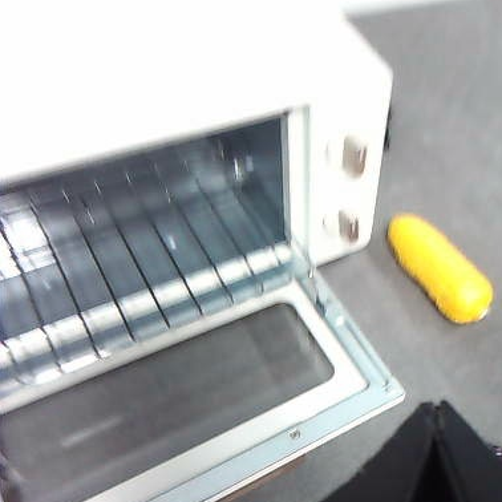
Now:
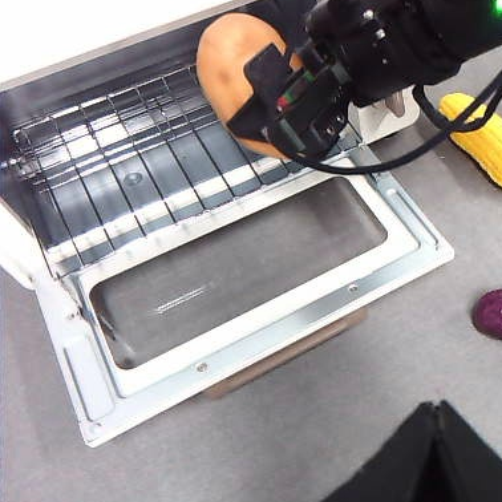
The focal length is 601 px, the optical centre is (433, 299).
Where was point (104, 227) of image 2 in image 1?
[9, 348]
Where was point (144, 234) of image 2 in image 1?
[56, 358]
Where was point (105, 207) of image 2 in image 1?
[12, 323]
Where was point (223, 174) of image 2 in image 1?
[153, 290]
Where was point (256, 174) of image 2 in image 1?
[191, 293]
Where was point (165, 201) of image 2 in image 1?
[83, 319]
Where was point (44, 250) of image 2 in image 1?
out of view
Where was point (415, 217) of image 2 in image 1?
[363, 351]
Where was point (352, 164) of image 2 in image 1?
[300, 288]
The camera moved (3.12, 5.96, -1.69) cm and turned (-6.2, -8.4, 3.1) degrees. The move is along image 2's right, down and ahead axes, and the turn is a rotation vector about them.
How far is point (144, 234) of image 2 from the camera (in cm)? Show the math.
Same point in image 1: (56, 358)
Lens distortion: small
Without the rotation = (56, 358) rotated by (6.2, 8.4, -3.1) degrees = (173, 307)
Disparity in y = 307 − 234 = 73 px
Pixels from centre = 307 − 299 = 8 px
Depth = (focal length × move down − pixels from centre × move ahead) / disparity = (601 × 5.96 − 8 × (-1.69)) / 73 = (3581.96 − (-13.52)) / 73 = 3595.48 / 73 = 49.3 cm
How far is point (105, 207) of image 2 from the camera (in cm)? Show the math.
Same point in image 1: (12, 323)
Lens distortion: small
Without the rotation = (12, 323) rotated by (6.2, 8.4, -3.1) degrees = (132, 277)
Disparity in y = 277 − 207 = 70 px
Pixels from centre = 277 − 299 = -22 px
Depth = (focal length × move down − pixels from centre × move ahead) / disparity = (601 × 5.96 − (-22) × (-1.69)) / 70 = (3581.96 − 37.18) / 70 = 3544.78 / 70 = 50.6 cm
